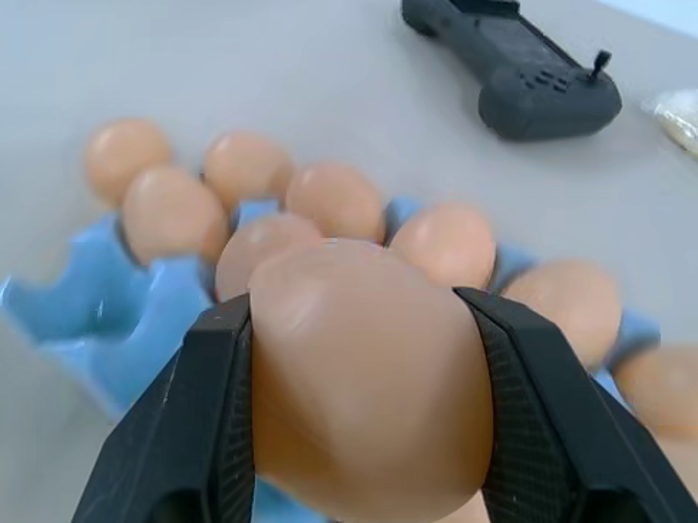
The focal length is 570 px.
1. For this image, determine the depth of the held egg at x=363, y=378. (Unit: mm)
It's 77 mm away.
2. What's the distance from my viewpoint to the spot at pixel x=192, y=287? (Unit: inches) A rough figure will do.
Close to 8 in.
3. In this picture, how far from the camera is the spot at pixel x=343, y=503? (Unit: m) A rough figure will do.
I'd estimate 0.08 m.
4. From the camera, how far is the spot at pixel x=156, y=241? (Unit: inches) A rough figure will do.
The camera is 9 in from the spot at pixel x=156, y=241.
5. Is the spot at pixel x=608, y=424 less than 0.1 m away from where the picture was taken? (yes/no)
Yes.
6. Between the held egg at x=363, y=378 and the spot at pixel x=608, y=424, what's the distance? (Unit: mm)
Straight line: 30 mm.
